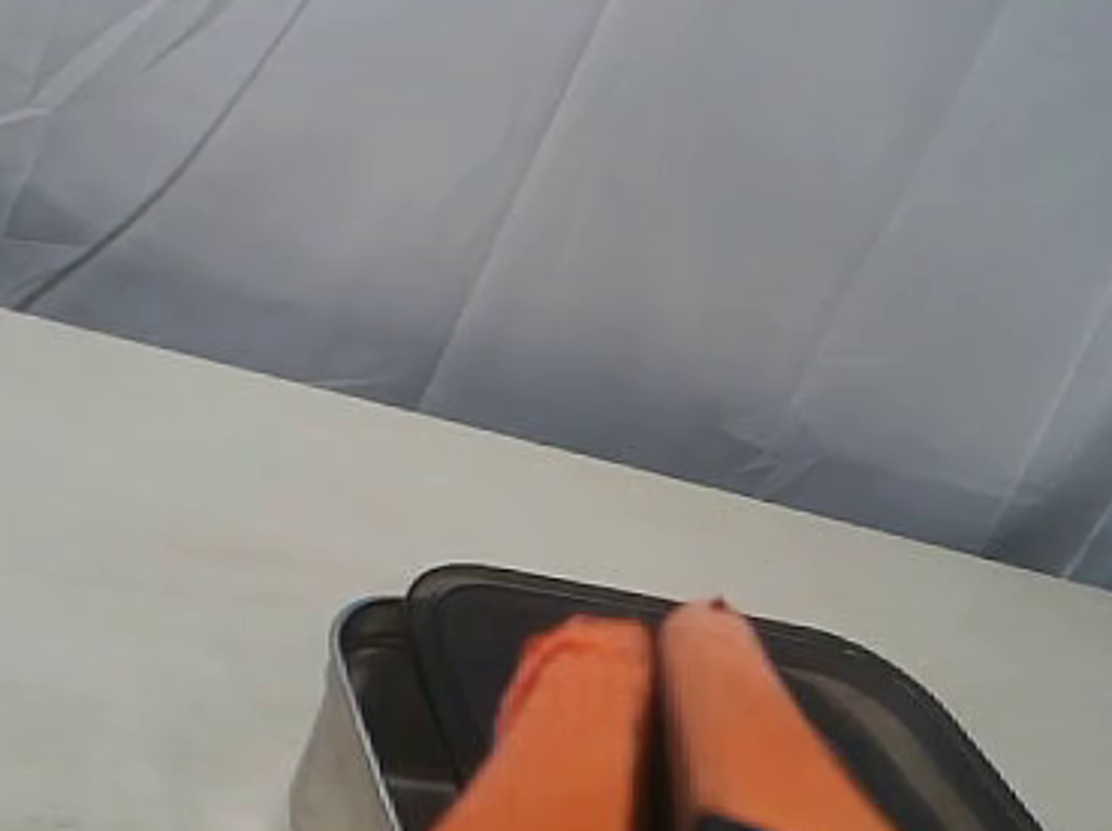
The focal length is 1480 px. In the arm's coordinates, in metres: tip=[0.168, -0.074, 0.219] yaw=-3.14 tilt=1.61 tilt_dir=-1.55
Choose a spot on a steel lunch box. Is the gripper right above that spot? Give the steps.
Steel lunch box: pixel (345, 790)
Where the gripper would land: below the image
Offset right in the image ≈ 0.018 m
Offset up in the image ≈ 0.245 m
Image right, in the arm's axes = (cos(yaw), sin(yaw)) = (cos(-3.14), sin(-3.14)) = (-1.000, -0.002)
Image up, in the arm's axes = (-sin(yaw), cos(yaw)) = (0.002, -1.000)
Move = offset right × image right + offset up × image up = 0.018 × (-1.000, -0.002) + 0.245 × (0.002, -1.000) = (-0.018, -0.245) m
Goal = tip + move = (0.168, -0.074) + (-0.018, -0.245) = (0.150, -0.319) m
Length of the move = √((-0.018)² + (-0.245)²) = 0.246 m
Lined up (within 0.02 m)? 0.246 ≥ 0.02, so no
